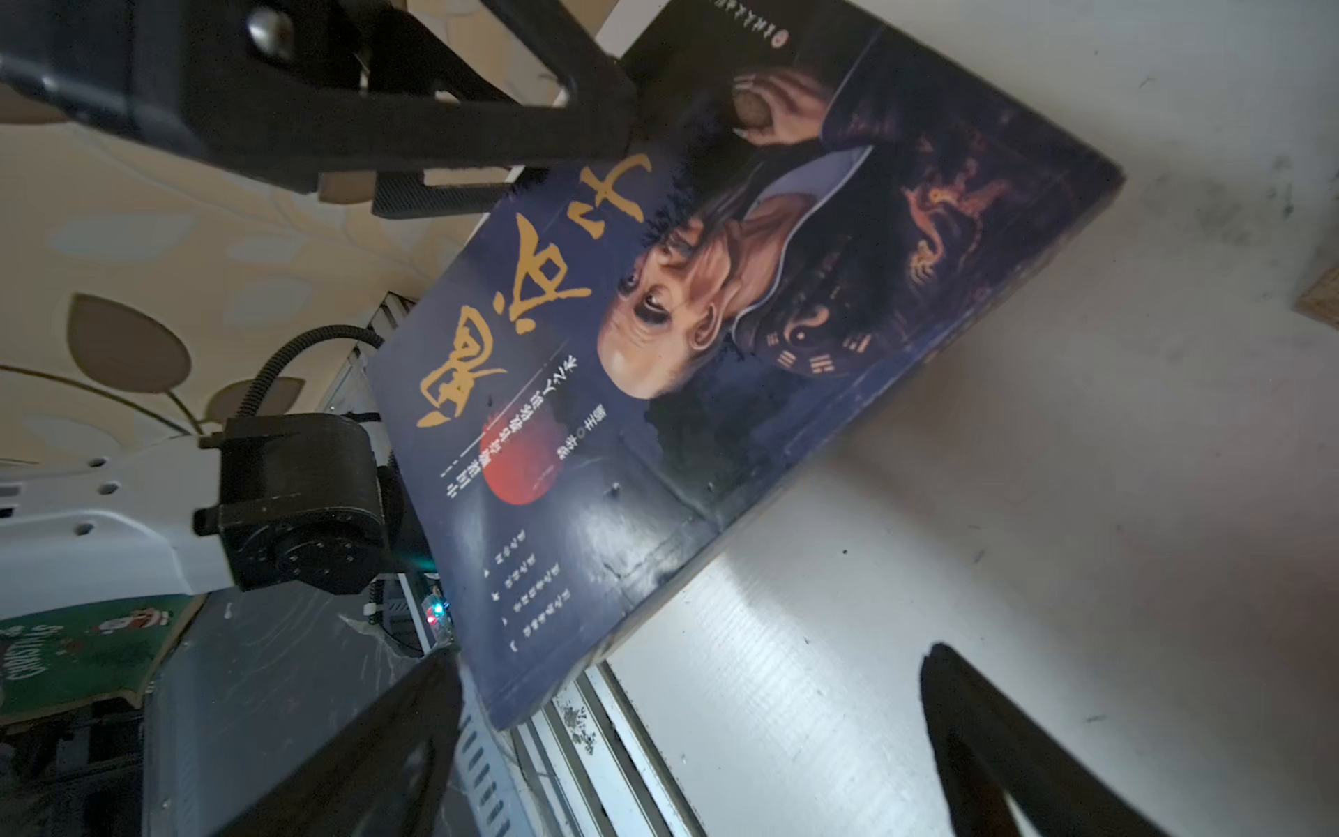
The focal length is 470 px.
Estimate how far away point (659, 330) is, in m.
0.128
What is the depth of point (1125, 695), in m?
0.170
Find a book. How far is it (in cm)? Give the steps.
Pixel: (690, 300)
Edges: (421, 522), (940, 56)
Span in the image = sqrt((940 - 421)**2 + (522 - 56)**2) = 698 px
Physical span ~ 18.8 cm
Depth = focal length * physical span / span in the image = 470 * 18.8 / 698 = 12.7 cm
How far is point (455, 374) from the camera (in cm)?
16.0
